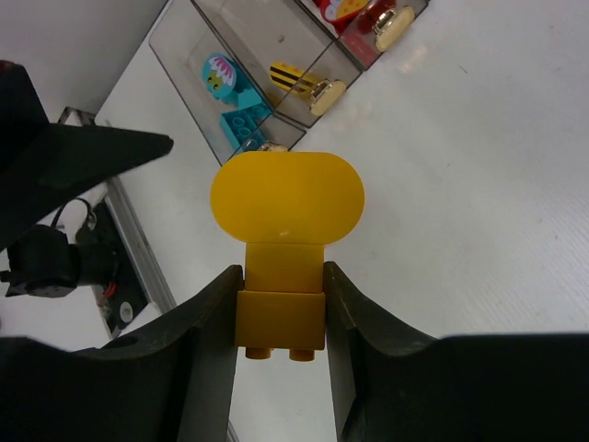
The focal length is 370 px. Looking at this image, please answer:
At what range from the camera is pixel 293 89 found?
1.048 feet

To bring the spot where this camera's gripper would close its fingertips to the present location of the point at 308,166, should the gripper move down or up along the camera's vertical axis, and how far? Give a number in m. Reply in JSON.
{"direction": "up", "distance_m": 0.042}

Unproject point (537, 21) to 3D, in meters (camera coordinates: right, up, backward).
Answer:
(0.187, 0.156, -0.279)

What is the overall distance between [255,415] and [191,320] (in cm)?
37.3

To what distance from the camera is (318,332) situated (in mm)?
128

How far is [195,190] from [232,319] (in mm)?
380

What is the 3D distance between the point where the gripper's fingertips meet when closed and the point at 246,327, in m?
0.030

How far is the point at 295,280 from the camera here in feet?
0.456

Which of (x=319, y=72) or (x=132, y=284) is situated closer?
(x=319, y=72)

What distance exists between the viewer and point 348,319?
8.7 cm

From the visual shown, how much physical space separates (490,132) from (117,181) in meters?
0.519

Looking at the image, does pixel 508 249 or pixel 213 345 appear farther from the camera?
pixel 508 249

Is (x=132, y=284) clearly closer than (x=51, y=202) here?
No

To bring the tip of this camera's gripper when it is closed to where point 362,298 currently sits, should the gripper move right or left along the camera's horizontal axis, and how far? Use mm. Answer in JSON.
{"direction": "right", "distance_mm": 24}

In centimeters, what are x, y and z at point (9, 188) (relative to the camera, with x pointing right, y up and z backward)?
(-14.6, 1.8, -18.4)

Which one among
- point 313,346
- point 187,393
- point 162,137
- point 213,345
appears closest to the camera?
point 187,393

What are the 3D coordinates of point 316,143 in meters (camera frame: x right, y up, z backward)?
(0.021, 0.084, -0.380)

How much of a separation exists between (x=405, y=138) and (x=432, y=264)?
11.5 cm

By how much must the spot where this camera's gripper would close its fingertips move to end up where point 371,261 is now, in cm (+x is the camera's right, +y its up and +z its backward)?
(7.6, -1.7, -19.3)

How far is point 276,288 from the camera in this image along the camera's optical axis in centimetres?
13.9

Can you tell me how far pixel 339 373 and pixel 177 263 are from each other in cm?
43.3

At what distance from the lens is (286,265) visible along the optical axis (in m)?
0.140

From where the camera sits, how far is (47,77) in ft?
1.957

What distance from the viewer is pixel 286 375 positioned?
38.6 cm

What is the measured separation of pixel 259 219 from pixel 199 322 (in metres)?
0.064

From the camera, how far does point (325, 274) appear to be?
132 millimetres

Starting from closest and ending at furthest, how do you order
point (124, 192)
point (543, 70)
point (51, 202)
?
point (51, 202) → point (543, 70) → point (124, 192)
